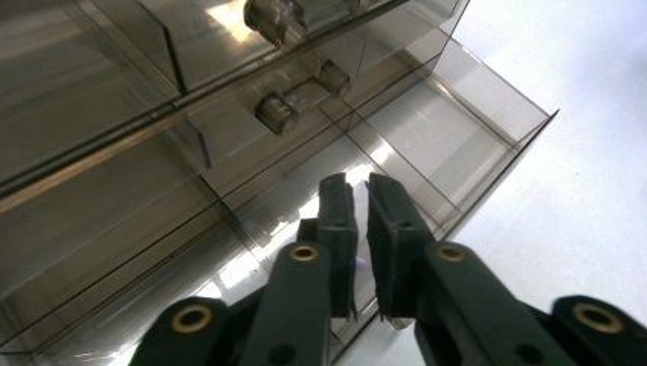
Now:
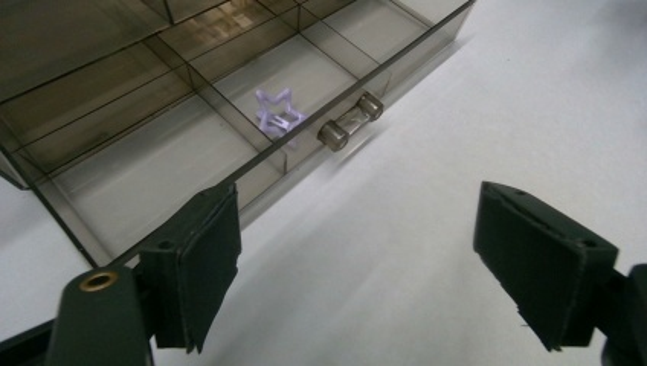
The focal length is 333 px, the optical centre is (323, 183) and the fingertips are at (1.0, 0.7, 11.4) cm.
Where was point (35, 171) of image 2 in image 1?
[25, 356]
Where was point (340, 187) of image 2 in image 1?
[398, 362]
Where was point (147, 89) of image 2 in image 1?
[170, 235]
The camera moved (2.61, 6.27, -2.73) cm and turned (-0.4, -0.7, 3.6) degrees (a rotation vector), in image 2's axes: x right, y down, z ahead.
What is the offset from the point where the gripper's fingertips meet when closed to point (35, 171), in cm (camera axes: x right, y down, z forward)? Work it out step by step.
Match in image 1: (25, 356)
Lens distortion: small
With the camera's turn undone = (25, 356) rotated by (0.4, 0.7, -3.6) degrees = (44, 369)
Shift in y = 369 − 171 = 198 px
Pixels from centre = 369 − 183 = 186 px
Depth = (focal length × move down − pixels from centre × move ahead) / shift = (333 × 6.27 − 186 × (-2.73)) / 198 = (2087.91 − (-507.78)) / 198 = 2595.69 / 198 = 13.1 cm
Right of the camera ≈ -11.5 cm
Down from the camera ≈ -0.5 cm
Offset = (right, down, depth) − fingertips = (-11.5, -0.5, 13.1) − (1.0, 0.7, 11.4) = (-12.5, -1.2, 1.7) cm
Between the fingers? no
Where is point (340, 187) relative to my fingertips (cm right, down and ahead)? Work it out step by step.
Match in image 1: (398, 362)
Lens distortion: small
With the camera's turn undone = (398, 362) rotated by (0.4, 0.7, -3.6) degrees = (413, 354)
Shift in y = 354 − 187 = 167 px
Pixels from centre = 354 − 183 = 171 px
Depth = (focal length × move down − pixels from centre × move ahead) / shift = (333 × 6.27 − 171 × (-2.73)) / 167 = (2087.91 − (-466.83)) / 167 = 2554.74 / 167 = 15.3 cm
Right of the camera = (x − centre x) × depth / focal length = (340 − 323) × 15.3 / 333 = 0.8 cm
Down from the camera = (y − centre y) × depth / focal length = (187 − 183) × 15.3 / 333 = 0.2 cm
Offset = (right, down, depth) − fingertips = (0.8, 0.2, 15.3) − (1.0, 0.7, 11.4) = (-0.2, -0.5, 3.9) cm
Between the fingers? no
